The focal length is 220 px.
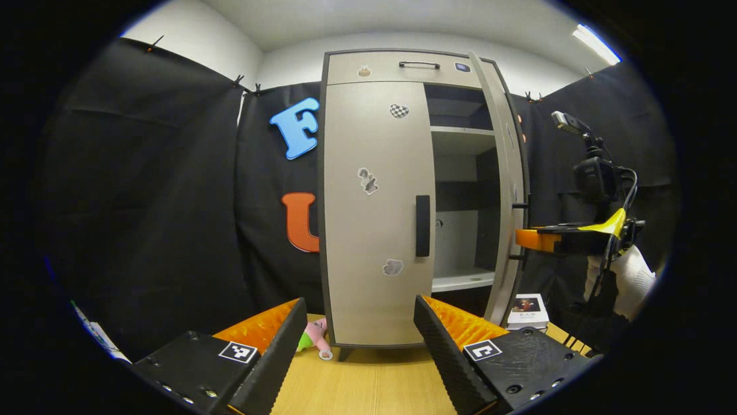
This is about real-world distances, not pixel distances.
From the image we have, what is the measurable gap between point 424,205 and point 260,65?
1.827m

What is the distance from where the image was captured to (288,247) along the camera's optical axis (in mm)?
928

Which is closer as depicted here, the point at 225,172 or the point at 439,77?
the point at 439,77

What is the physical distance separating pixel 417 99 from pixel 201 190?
33.79 inches

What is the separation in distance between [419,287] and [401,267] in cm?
7.8

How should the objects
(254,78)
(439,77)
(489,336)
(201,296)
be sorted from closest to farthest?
(489,336) < (439,77) < (201,296) < (254,78)

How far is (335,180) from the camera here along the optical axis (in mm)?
462

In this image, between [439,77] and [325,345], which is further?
[325,345]

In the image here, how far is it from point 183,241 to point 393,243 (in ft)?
2.517

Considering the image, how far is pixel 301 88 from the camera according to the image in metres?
0.944

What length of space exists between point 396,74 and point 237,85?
884 millimetres

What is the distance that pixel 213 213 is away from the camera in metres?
0.729

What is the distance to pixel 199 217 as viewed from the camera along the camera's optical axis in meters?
0.661

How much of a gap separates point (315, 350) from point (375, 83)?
108.0 centimetres

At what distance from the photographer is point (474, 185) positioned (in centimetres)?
73.4

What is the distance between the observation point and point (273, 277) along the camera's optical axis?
36.25 inches

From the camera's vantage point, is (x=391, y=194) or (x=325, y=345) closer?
(x=391, y=194)

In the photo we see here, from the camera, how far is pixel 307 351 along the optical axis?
670 millimetres

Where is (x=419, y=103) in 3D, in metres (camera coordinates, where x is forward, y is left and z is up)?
(0.454, -0.125, 0.286)

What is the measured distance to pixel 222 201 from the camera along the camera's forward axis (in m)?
0.775

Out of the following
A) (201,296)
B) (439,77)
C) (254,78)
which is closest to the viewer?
(439,77)

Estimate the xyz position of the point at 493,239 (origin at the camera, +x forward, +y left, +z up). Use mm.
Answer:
(604, -408, -116)

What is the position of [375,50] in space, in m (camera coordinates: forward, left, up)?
(0.453, -0.024, 0.509)
